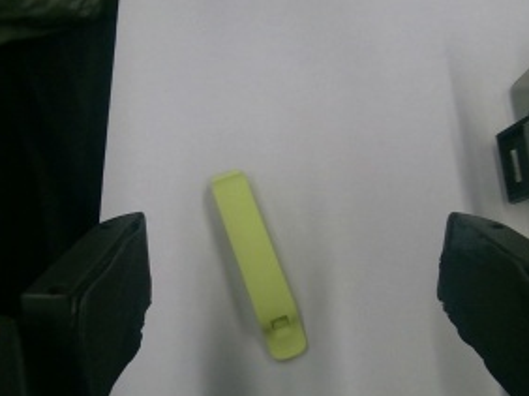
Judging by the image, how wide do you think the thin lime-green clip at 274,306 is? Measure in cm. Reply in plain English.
The thin lime-green clip at 274,306 has a width of 1.4 cm.

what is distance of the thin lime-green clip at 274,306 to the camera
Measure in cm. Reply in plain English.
The depth of the thin lime-green clip at 274,306 is 13.8 cm.

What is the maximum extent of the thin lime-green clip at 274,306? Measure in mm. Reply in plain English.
The estimated length of the thin lime-green clip at 274,306 is 68 mm.

